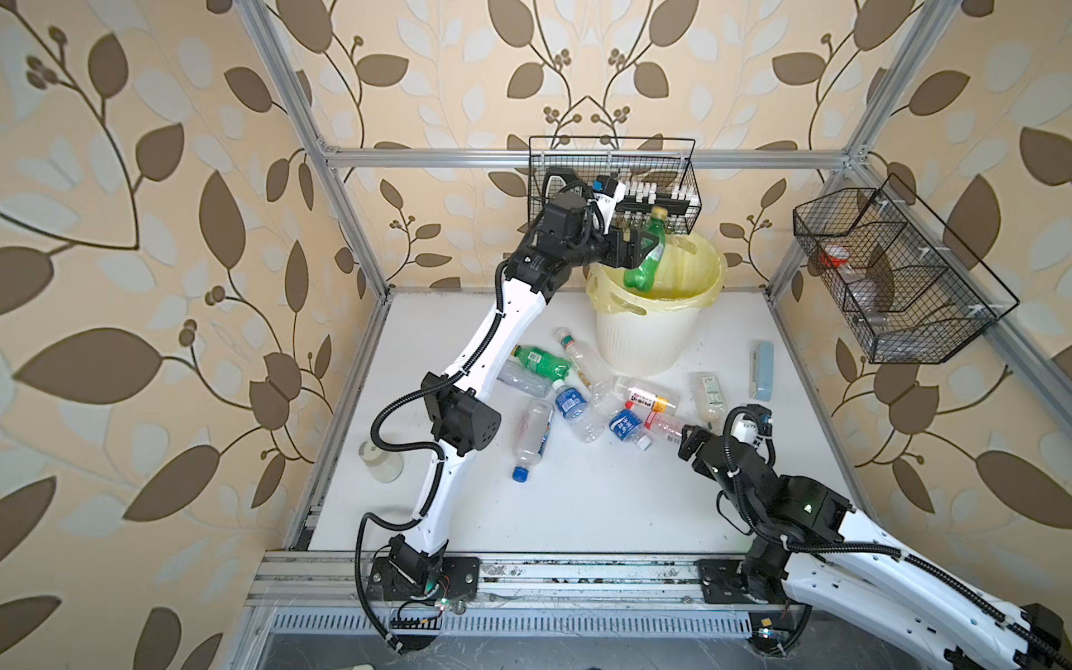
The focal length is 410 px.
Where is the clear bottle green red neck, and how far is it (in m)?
(584, 362), 1.026 m
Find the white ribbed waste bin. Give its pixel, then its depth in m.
(648, 339), 0.916 m
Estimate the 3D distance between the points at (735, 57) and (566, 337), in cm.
68.3
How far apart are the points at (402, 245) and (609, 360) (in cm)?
65.0
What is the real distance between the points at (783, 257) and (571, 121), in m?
0.72
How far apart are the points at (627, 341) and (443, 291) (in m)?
0.59
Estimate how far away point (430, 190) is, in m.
1.01
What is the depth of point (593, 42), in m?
0.77
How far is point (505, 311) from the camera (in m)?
0.59
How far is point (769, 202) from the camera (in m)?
1.03
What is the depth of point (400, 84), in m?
0.83
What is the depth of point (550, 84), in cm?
82.5
